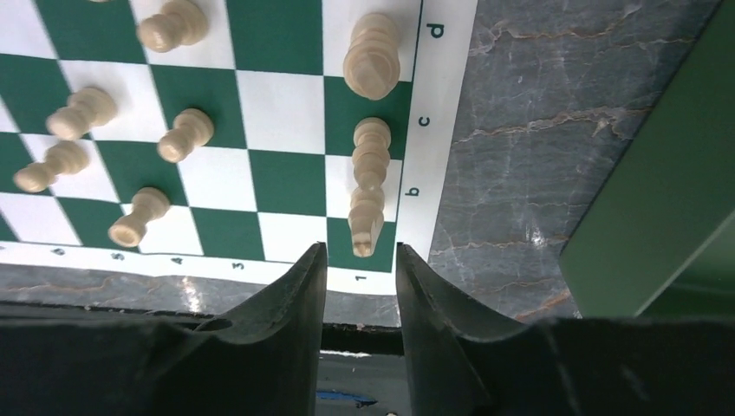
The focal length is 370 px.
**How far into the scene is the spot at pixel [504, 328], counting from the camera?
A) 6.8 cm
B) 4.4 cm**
A

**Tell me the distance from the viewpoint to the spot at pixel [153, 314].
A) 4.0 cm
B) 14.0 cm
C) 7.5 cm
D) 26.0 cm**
D

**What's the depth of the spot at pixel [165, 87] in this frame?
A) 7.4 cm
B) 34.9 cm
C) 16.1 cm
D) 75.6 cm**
C

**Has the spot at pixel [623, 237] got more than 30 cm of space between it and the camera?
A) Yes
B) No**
B

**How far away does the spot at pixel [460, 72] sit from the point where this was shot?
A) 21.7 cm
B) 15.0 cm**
B

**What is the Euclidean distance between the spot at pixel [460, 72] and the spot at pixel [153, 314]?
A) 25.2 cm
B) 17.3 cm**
A

